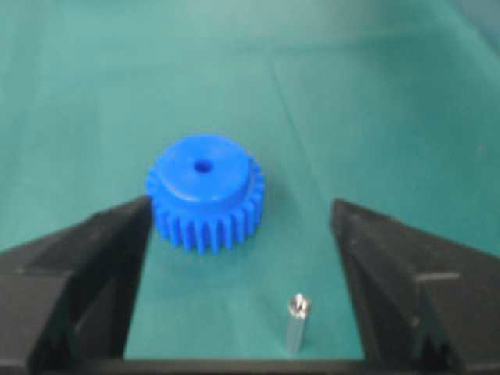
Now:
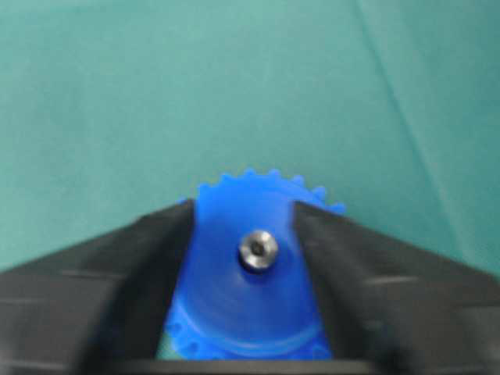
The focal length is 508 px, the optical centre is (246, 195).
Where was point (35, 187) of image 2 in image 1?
[78, 157]
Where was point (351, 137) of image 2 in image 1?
[265, 138]
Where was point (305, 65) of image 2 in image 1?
[241, 102]
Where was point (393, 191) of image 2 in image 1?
[286, 163]
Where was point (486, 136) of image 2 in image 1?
[341, 139]
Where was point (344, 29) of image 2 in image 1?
[266, 86]
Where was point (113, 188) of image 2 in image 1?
[125, 159]
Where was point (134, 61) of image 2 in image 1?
[141, 97]
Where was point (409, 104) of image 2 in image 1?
[299, 123]
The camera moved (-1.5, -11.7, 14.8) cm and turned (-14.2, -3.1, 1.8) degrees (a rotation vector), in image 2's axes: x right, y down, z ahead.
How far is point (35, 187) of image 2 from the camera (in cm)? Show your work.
Match in image 1: (78, 157)
Lens distortion: small
Corrected for the turn = (78, 157) rotated by (14.2, 3.1, -1.8) degrees = (97, 32)
Parallax in y = 32 - 187 = -155 px
Pixels from centre = 32 - 195 = -163 px
Depth = (focal length · move down - pixels from centre · move ahead) / parallax = (508 · (-11.7) - (-163) · 14.8) / (-155) = (-5943.6 - (-2412.4)) / (-155) = -3531.2 / (-155) = 22.8 cm
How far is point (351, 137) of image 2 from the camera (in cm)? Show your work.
Match in image 1: (265, 138)
Lens distortion: small
Corrected for the turn = (265, 138) rotated by (14.2, 3.1, -1.8) degrees = (291, 2)
Parallax in y = 2 - 137 = -135 px
Pixels from centre = 2 - 195 = -193 px
Depth = (focal length · move down - pixels from centre · move ahead) / parallax = (508 · (-11.7) - (-193) · 14.8) / (-135) = (-5943.6 - (-2856.4)) / (-135) = -3087.2 / (-135) = 22.9 cm
